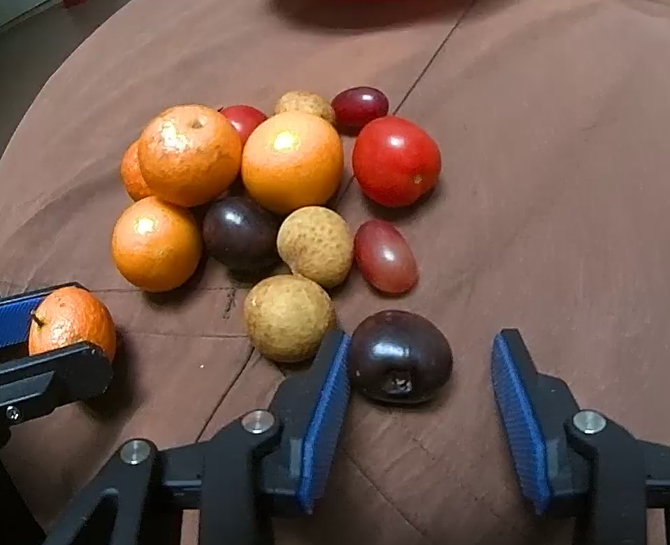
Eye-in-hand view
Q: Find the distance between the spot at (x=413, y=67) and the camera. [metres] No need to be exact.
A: The spot at (x=413, y=67) sits about 0.20 m away.
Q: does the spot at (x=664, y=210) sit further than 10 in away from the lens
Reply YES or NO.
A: NO
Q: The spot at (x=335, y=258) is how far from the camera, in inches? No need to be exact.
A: About 5 in.
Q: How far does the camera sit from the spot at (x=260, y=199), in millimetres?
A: Maybe 148 mm.
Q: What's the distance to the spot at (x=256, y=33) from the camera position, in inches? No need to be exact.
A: Roughly 10 in from the viewpoint.
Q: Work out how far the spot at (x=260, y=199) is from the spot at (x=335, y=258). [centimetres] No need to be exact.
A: 4 cm
